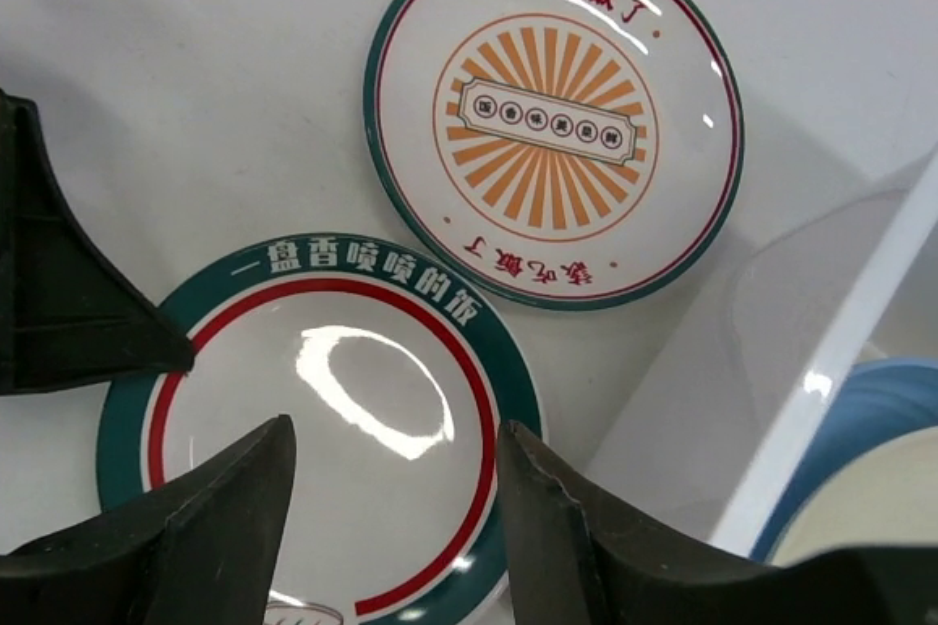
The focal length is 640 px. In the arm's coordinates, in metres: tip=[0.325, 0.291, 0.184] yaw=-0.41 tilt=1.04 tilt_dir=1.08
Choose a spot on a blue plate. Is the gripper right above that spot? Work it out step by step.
Blue plate: pixel (885, 402)
Going straight down, the gripper lands at: (360, 444)
Offset right in the picture ~ 0.203 m
Offset up in the picture ~ 0.017 m
Picture right, in the arm's axes = (cos(yaw), sin(yaw)) = (cos(-0.41), sin(-0.41)) = (0.917, -0.399)
Picture up, in the arm's axes = (-sin(yaw), cos(yaw)) = (0.399, 0.917)
Move = offset right * picture right + offset up * picture up = 0.203 * (0.917, -0.399) + 0.017 * (0.399, 0.917) = (0.193, -0.065) m
New position = tip + move = (0.325, 0.291) + (0.193, -0.065) = (0.518, 0.226) m
Length of the move = sqrt(0.193**2 + (-0.065)**2) = 0.204 m
Lined up (within 0.02 m)? 0.204 >= 0.02, so no
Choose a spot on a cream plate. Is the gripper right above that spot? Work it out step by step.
Cream plate: pixel (339, 331)
Going straight down, the gripper lands at: (360, 444)
Offset right in the picture ~ -0.011 m
Offset up in the picture ~ 0.054 m
Picture right, in the arm's axes = (cos(yaw), sin(yaw)) = (cos(-0.41), sin(-0.41)) = (0.917, -0.399)
Picture up, in the arm's axes = (-sin(yaw), cos(yaw)) = (0.399, 0.917)
Move = offset right * picture right + offset up * picture up = -0.011 * (0.917, -0.399) + 0.054 * (0.399, 0.917) = (0.011, 0.054) m
New position = tip + move = (0.325, 0.291) + (0.011, 0.054) = (0.336, 0.345) m
Length of the move = sqrt(0.011**2 + 0.054**2) = 0.055 m
Lined up (within 0.02 m)? 0.055 >= 0.02, so no
